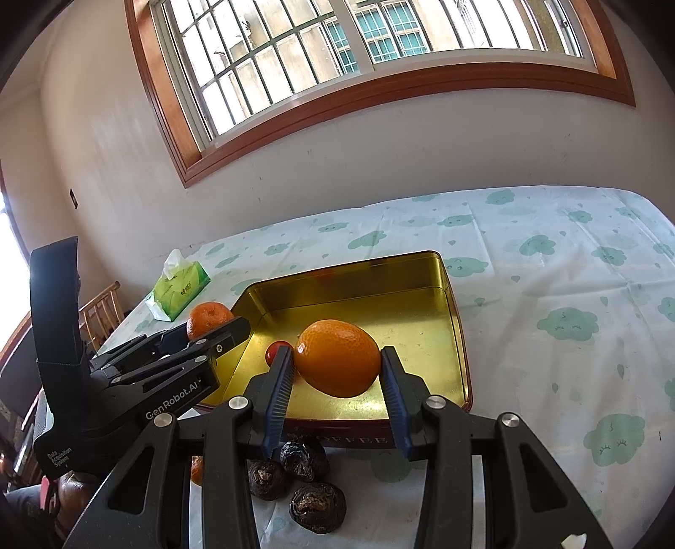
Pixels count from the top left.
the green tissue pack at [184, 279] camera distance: 46.7 cm.
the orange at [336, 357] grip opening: 3.9 cm.
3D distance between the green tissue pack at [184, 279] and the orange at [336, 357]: 48.0 cm.
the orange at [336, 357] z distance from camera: 10.5 cm.
